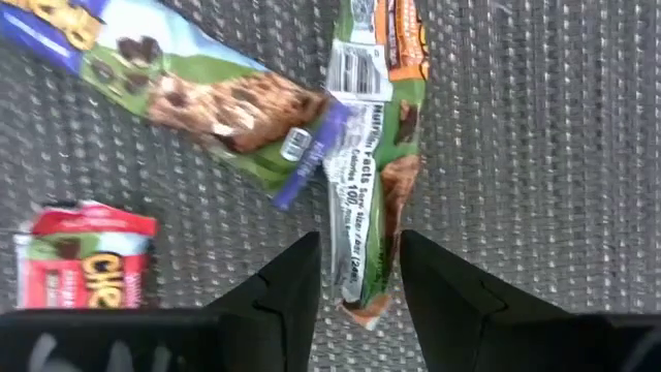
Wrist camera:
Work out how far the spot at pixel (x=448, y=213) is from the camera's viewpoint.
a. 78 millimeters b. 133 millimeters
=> b
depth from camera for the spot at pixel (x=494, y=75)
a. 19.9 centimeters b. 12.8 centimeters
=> b
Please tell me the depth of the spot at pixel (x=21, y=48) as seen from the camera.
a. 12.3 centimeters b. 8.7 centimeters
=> a
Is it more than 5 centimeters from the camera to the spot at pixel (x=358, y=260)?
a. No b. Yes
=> b
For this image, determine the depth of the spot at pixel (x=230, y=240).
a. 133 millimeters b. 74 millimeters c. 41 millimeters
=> a
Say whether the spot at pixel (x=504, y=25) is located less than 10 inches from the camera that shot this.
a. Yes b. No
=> a
